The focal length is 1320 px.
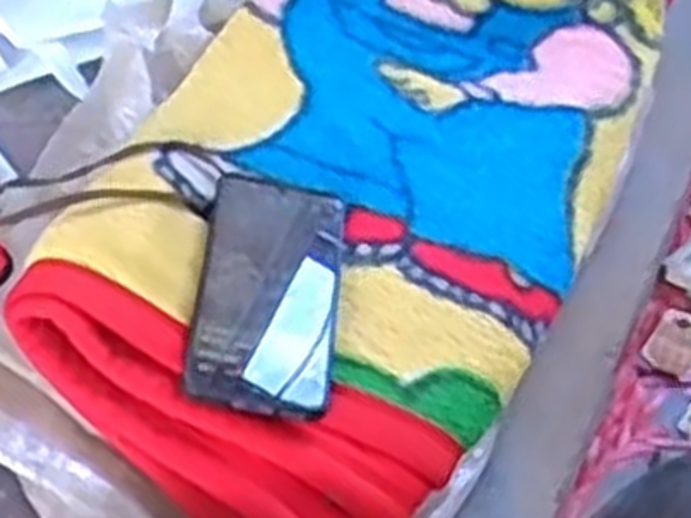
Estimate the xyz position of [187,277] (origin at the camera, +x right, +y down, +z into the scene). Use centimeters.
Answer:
(-8.8, 1.0, 73.7)

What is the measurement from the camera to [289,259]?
2.484 ft

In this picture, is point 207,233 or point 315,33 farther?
point 315,33

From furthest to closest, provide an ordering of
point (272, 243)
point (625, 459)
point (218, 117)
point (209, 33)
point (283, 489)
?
point (625, 459)
point (209, 33)
point (218, 117)
point (272, 243)
point (283, 489)

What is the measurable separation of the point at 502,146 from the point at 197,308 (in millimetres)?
253

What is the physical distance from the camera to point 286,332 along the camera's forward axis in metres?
0.71

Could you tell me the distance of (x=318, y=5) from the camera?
92.3 cm

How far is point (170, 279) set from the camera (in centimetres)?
72.8

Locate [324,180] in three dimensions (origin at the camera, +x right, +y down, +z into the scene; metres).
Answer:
(-0.013, -0.049, 0.818)

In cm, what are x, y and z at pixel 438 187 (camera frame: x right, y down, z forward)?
(5.9, -4.5, 82.8)

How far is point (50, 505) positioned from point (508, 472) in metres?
0.27

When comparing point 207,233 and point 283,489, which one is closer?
point 283,489

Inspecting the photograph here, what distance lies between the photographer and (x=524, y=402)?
32.57 inches

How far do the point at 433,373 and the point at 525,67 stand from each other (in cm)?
28.2

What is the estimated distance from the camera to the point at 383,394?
28.32 inches

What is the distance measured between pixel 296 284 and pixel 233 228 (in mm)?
59

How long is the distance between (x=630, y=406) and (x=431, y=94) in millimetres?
339

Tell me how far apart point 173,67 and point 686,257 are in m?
0.52

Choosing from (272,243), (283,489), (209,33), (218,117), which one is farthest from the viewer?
(209,33)

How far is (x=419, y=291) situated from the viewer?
0.77m

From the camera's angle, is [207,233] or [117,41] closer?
[207,233]

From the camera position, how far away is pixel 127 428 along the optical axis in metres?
0.69

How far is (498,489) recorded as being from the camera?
0.78m
